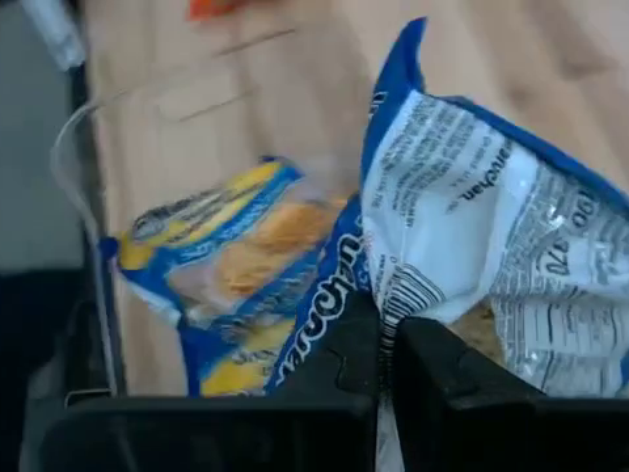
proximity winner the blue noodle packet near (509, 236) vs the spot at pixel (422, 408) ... spot at pixel (422, 408)
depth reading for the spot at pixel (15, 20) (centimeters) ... 43.5
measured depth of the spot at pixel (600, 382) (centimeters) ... 11.3
